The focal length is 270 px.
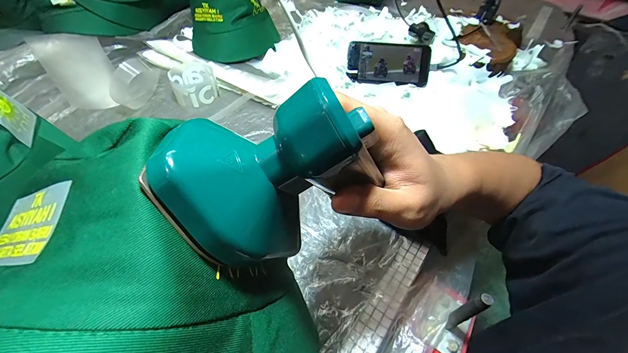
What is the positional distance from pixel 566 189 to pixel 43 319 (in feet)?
1.351

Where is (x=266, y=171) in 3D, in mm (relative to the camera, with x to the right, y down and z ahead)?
(-22, -3, 127)

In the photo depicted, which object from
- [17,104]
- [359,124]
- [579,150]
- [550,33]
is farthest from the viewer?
[579,150]

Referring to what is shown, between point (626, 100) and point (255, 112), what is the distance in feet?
5.199

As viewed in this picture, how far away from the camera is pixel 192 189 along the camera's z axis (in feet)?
0.343

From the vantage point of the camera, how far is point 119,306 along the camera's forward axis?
9.0 cm

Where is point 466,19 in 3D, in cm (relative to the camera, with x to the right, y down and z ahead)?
(36.0, -37.1, 64.9)

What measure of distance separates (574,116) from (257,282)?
62.9cm

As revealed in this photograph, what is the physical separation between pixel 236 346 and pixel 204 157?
8.1 centimetres

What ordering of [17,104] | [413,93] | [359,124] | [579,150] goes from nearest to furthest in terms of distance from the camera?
1. [359,124]
2. [17,104]
3. [413,93]
4. [579,150]

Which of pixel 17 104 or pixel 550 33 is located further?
pixel 550 33

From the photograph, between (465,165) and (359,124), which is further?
(465,165)

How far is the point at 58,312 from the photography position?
0.281 feet

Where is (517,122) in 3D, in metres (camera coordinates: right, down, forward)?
(0.352, -0.093, 0.474)

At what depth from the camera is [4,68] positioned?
0.444 meters

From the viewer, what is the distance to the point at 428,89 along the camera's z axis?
54.7 cm

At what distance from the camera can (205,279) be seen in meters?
0.112

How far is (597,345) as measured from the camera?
0.657 ft

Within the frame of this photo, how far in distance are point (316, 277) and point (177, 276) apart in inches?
8.21

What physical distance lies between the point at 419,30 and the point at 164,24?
533 mm

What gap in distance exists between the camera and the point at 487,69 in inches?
20.46

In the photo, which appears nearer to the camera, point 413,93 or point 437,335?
point 437,335

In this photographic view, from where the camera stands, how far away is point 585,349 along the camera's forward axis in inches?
8.03
